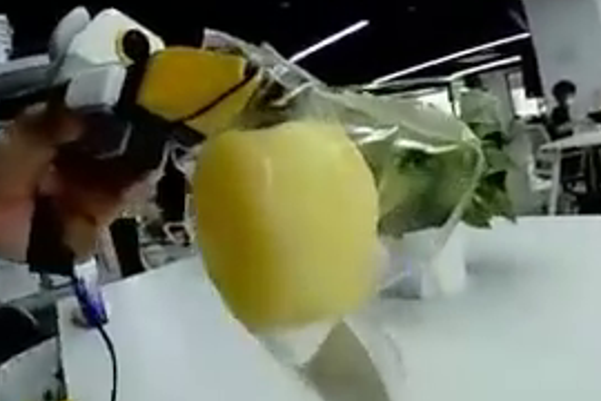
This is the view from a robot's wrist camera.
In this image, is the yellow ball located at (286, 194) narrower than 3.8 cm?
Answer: no
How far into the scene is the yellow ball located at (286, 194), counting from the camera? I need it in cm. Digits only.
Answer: 14.3
